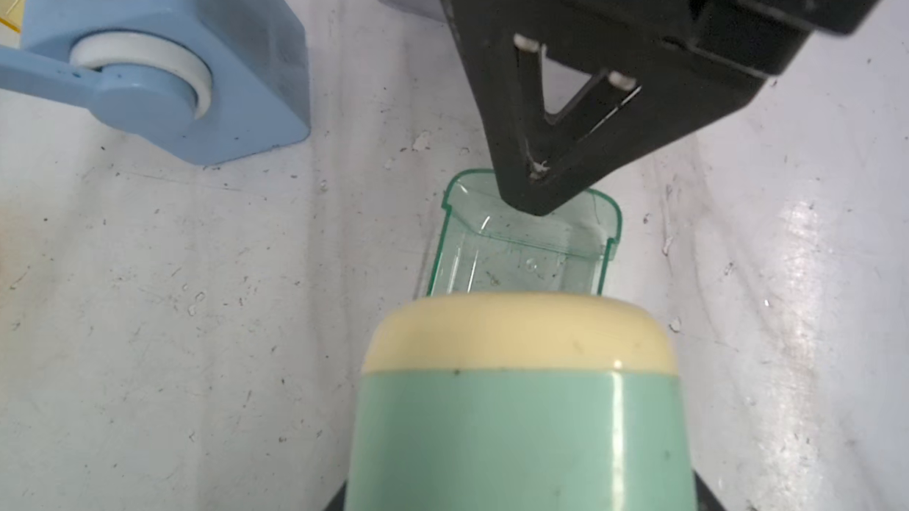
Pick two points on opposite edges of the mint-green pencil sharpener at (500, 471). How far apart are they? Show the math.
Actual size ≈ 5.0 cm
Edges: (350, 471), (691, 471)
Size in the image = 691 − 350 = 341 px
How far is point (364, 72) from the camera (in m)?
0.208
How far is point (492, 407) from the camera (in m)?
0.068
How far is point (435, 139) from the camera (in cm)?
19.4
